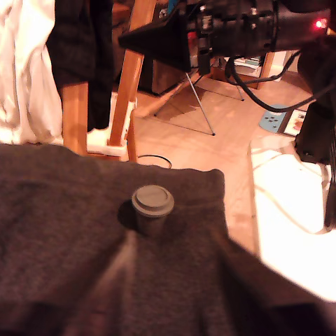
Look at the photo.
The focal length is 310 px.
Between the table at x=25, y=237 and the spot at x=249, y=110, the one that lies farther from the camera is the spot at x=249, y=110.
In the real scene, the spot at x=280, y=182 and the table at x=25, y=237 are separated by 262 millimetres, point to point.
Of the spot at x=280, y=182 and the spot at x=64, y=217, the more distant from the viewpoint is the spot at x=280, y=182.
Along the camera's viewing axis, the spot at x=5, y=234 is 268 millimetres out.
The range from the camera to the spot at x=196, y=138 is 1895 millimetres.
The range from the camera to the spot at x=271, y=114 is 2220 millimetres.
